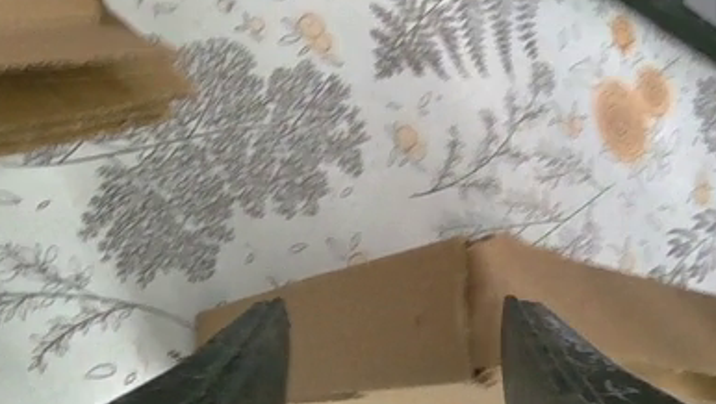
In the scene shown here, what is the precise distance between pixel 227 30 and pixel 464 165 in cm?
11.9

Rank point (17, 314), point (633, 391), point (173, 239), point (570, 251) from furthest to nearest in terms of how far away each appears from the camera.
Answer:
point (570, 251)
point (173, 239)
point (17, 314)
point (633, 391)

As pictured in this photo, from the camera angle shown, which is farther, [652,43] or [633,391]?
[652,43]

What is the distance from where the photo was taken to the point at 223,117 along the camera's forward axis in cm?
28.8

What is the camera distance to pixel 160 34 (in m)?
0.28

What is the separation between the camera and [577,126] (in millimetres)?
402

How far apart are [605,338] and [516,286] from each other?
1.01 inches

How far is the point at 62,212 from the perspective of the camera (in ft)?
0.82

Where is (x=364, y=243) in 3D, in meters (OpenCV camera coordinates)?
(0.003, 0.016, 0.312)

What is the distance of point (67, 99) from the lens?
200 mm

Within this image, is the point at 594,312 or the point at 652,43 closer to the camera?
the point at 594,312

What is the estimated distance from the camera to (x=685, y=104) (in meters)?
0.47

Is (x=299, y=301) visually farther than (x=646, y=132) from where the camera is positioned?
No

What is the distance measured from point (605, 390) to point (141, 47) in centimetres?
14.2

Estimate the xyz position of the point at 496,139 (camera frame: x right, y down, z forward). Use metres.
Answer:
(0.064, -0.029, 0.367)

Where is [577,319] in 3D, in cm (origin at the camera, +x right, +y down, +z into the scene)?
(4.7, 2.5, 16.6)

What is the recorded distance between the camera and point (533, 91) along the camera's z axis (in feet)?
1.28

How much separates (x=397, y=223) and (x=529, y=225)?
3.04 inches

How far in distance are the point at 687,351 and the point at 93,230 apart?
0.581ft

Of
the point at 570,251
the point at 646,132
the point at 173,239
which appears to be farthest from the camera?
the point at 646,132

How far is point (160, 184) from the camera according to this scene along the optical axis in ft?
0.89

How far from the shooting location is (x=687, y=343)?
187 millimetres
